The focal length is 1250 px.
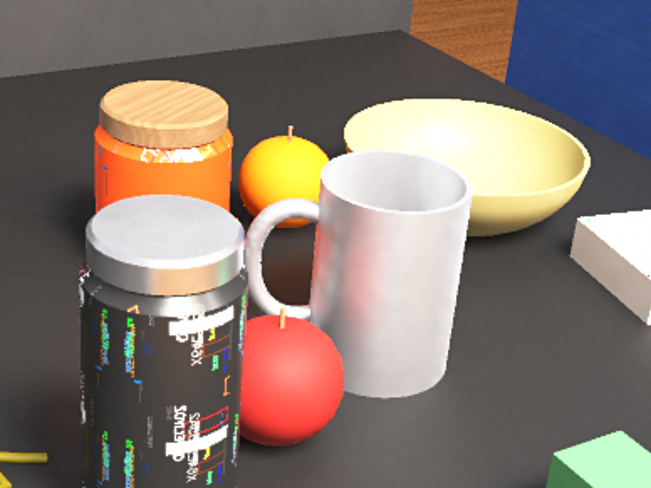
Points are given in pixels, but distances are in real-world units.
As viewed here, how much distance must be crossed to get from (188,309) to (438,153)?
46.1 cm

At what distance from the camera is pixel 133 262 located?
0.438 metres

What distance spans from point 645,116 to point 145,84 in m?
0.601

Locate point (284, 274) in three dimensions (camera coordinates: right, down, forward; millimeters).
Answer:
(-24, 18, 738)

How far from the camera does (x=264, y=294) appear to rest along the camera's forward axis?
638mm

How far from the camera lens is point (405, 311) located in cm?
60.8

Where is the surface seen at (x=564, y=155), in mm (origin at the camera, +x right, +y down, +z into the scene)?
(161, -60, 842)

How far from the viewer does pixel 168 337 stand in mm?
447

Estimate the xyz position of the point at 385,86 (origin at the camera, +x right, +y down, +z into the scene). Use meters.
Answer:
(0.049, -0.131, 1.041)

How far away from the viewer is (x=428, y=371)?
63.5 cm

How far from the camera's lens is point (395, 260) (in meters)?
0.595

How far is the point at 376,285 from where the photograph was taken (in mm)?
602

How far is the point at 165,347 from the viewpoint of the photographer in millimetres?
449

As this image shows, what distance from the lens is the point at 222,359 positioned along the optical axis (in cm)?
46.4
